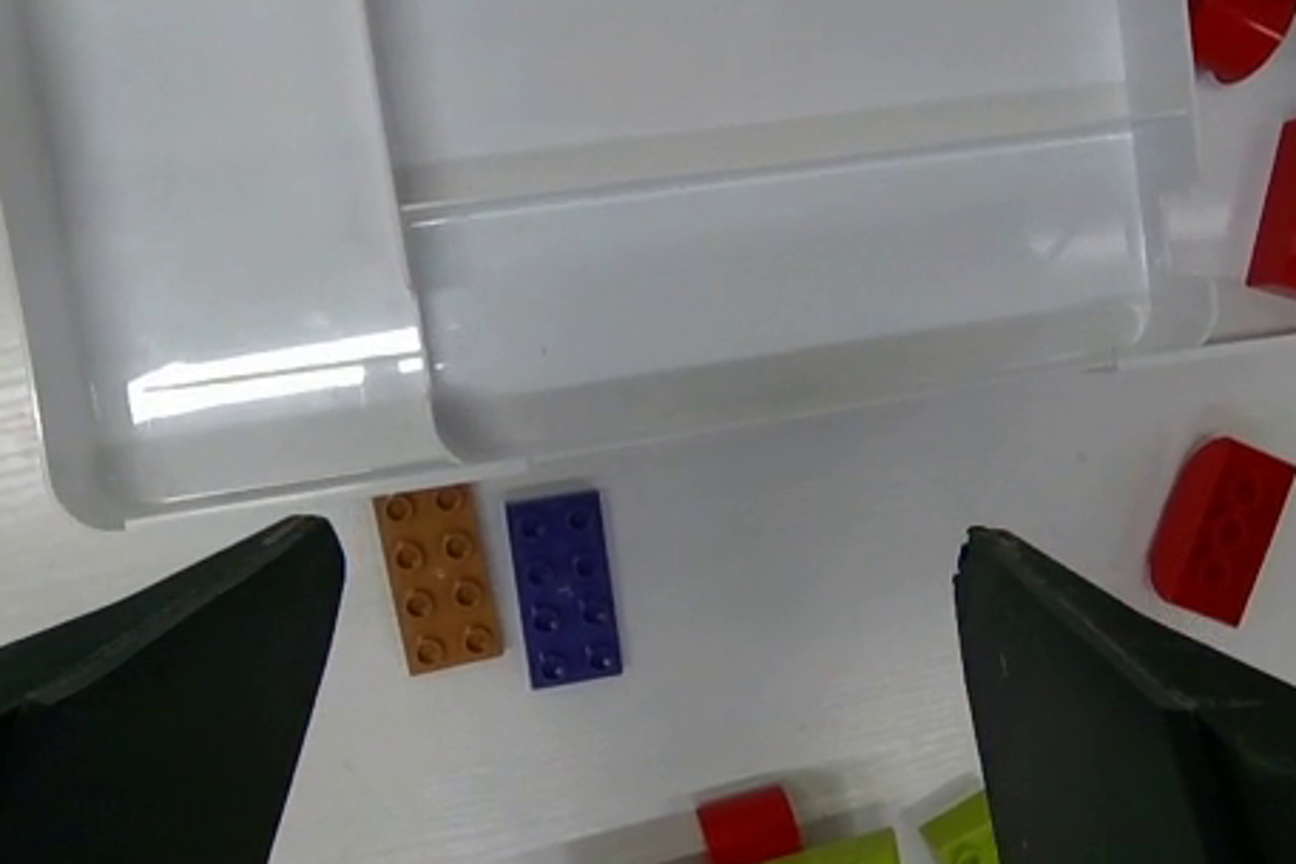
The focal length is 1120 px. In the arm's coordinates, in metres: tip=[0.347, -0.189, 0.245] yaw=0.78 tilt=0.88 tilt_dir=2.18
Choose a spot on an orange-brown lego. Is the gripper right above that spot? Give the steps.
Orange-brown lego: at (441, 589)
Spot straight below the gripper: (535, 463)
Offset right in the image ≈ -0.029 m
Offset up in the image ≈ -0.043 m
Image right, in the arm's axes = (cos(yaw), sin(yaw)) = (cos(0.78), sin(0.78)) = (0.711, 0.703)
Image up, in the arm's axes = (-sin(yaw), cos(yaw)) = (-0.703, 0.711)
Move = offset right * image right + offset up * image up = -0.029 * (0.711, 0.703) + (-0.043) * (-0.703, 0.711) = (0.010, -0.051) m
Goal = tip + move = (0.347, -0.189) + (0.010, -0.051) = (0.357, -0.240) m
Length of the move = sqrt(0.010^2 + (-0.051)^2) = 0.052 m
Lined up (within 0.02 m)? 0.052 >= 0.02, so no
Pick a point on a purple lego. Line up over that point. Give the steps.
Purple lego: at (555, 532)
Spot straight below the gripper: (535, 463)
Offset right in the image ≈ 0.009 m
Offset up in the image ≈ -0.025 m
Image right, in the arm's axes = (cos(yaw), sin(yaw)) = (cos(0.78), sin(0.78)) = (0.711, 0.703)
Image up, in the arm's axes = (-sin(yaw), cos(yaw)) = (-0.703, 0.711)
Move = offset right * image right + offset up * image up = 0.009 * (0.711, 0.703) + (-0.025) * (-0.703, 0.711) = (0.024, -0.011) m
Goal = tip + move = (0.347, -0.189) + (0.024, -0.011) = (0.371, -0.200) m
Length of the move = sqrt(0.024^2 + (-0.011)^2) = 0.026 m
Lined up before moving (within 0.02 m)? 0.026 >= 0.02, so no
